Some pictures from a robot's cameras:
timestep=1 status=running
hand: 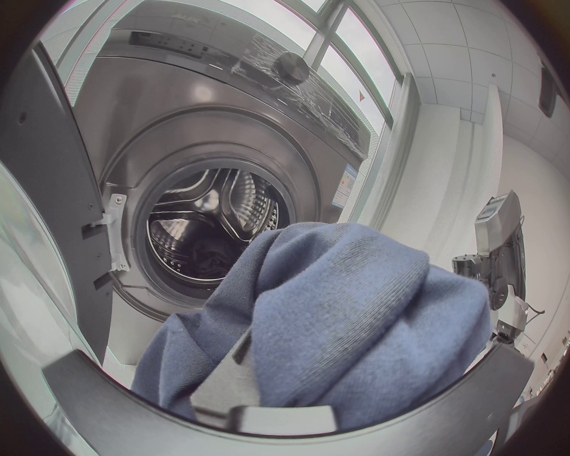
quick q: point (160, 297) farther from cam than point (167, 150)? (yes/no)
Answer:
yes
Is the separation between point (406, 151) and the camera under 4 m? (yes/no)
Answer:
yes
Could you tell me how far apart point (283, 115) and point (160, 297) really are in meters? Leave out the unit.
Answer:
0.411
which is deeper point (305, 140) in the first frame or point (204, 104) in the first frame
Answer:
point (305, 140) in the first frame
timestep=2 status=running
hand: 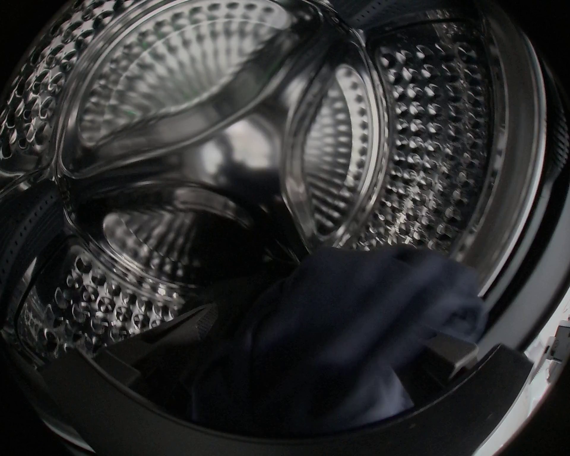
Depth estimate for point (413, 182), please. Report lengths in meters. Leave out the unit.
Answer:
0.205
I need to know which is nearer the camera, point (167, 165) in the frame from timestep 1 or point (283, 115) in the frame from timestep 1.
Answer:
point (167, 165) in the frame from timestep 1
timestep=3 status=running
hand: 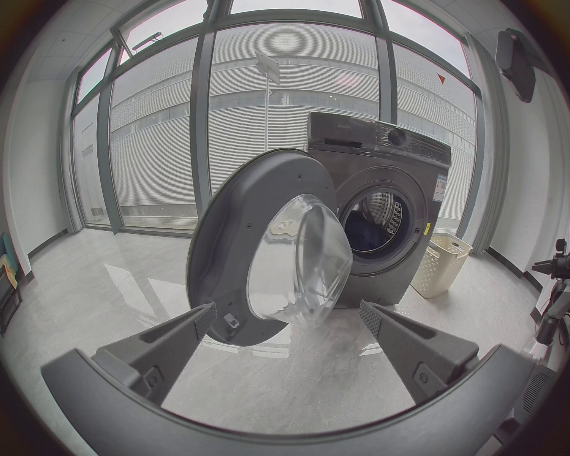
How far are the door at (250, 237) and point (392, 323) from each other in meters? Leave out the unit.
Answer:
0.180
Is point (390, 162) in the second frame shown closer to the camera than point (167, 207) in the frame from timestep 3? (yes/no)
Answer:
yes
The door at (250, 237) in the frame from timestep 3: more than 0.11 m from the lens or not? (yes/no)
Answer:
yes
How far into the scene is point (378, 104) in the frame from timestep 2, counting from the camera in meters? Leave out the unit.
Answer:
0.201
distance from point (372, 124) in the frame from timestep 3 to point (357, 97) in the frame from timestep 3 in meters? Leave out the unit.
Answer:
0.931
